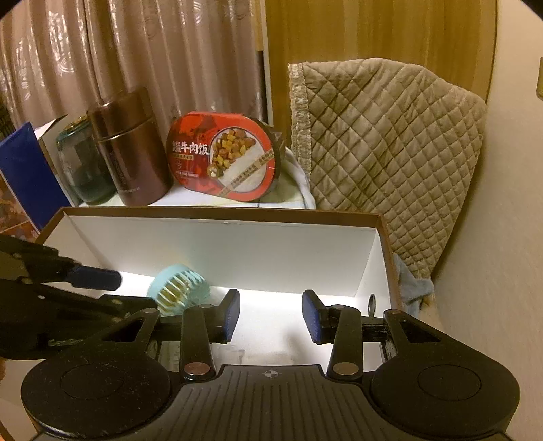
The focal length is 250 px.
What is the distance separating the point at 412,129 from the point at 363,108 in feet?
0.351

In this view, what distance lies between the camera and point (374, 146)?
15.39 inches

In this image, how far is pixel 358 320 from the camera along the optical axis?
8.3 centimetres

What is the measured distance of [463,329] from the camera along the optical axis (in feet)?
1.734

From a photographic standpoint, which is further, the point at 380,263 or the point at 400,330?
the point at 380,263

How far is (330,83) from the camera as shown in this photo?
336 millimetres

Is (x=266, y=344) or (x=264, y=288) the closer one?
(x=266, y=344)

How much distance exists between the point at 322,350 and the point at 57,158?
0.527 meters

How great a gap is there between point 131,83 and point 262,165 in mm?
1174

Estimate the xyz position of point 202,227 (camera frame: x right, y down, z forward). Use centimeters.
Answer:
(-5.7, -0.6, 20.8)

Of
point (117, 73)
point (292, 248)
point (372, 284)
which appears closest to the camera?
point (372, 284)

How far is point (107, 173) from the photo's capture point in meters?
0.409

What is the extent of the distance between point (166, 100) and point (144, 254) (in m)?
1.187

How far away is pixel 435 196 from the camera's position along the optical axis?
17.93 inches

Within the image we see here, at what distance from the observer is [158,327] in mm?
78

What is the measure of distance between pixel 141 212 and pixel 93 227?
0.088m

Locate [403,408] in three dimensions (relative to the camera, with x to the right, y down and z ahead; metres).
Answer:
(0.029, 0.038, 0.040)

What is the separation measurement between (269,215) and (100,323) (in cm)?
13.7

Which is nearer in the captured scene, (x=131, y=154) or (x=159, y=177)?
(x=131, y=154)

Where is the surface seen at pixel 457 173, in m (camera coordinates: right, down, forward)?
(0.388, -0.127, 0.413)

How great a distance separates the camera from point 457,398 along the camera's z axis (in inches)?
1.48

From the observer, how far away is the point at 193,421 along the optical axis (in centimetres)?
4.0

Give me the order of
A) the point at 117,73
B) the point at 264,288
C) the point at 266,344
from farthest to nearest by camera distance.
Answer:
the point at 117,73 → the point at 264,288 → the point at 266,344
